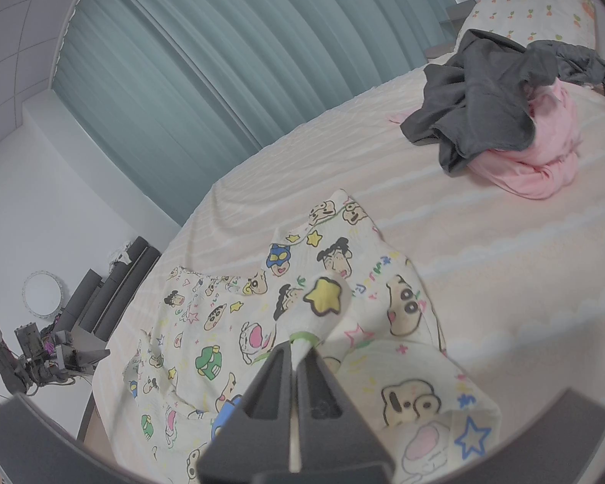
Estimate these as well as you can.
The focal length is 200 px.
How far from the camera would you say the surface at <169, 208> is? The camera is 2.07 metres from the surface at <169, 208>.
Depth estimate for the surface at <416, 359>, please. 0.11 metres.
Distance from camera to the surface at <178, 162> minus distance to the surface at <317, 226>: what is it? by 1.33 metres
